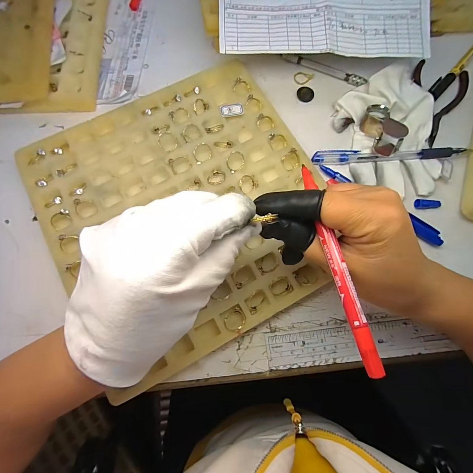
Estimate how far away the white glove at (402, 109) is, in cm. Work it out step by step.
Edge pixels: (402, 65), (402, 198)
Physical size ≈ 13.8 cm
Apparent size = 198 - 65 = 133 px
Focal length ≈ 260 px
Depth = focal length × physical size / apparent size = 260 × 13.8 / 133 = 27.0 cm
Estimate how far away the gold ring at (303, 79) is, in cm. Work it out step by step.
Edge pixels: (293, 77), (313, 76)
Physical size ≈ 2.4 cm
Apparent size = √((313 - 293)² + (77 - 76)²) = 20 px
Depth = focal length × physical size / apparent size = 260 × 2.4 / 20 = 31.2 cm
